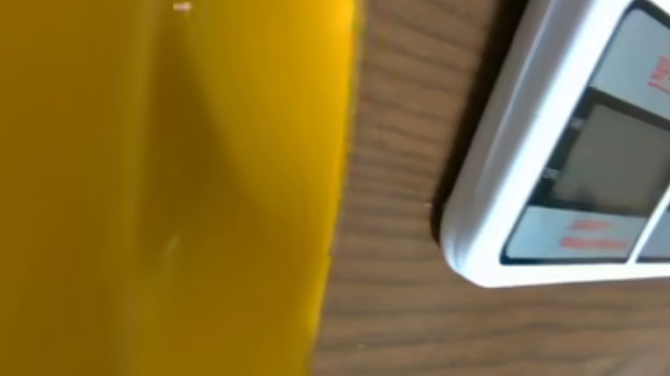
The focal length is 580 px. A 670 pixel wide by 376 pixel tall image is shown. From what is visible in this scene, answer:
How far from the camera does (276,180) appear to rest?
9.0 centimetres

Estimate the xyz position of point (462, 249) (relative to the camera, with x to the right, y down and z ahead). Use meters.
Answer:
(0.026, 0.013, 0.120)

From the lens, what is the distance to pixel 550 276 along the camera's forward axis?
14.0 cm

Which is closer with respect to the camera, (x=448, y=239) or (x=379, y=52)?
(x=379, y=52)

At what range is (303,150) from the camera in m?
0.09

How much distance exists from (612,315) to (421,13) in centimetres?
16.4

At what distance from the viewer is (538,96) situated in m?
0.11

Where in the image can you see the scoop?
(22, 180)

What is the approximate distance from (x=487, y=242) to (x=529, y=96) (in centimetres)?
2.9

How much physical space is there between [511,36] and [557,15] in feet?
0.06

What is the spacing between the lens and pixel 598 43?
0.11 metres

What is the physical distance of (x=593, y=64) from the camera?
0.359ft

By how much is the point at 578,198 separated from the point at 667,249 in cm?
7.5

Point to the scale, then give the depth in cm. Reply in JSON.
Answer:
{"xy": [623, 145], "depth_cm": 13.1}

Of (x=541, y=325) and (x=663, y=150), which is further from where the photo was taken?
(x=541, y=325)

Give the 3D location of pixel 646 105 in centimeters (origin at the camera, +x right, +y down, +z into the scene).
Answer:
(6.6, -1.7, 13.0)

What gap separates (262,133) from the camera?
3.43 inches

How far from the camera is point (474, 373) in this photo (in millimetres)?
165

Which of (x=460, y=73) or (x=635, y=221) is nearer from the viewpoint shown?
(x=460, y=73)
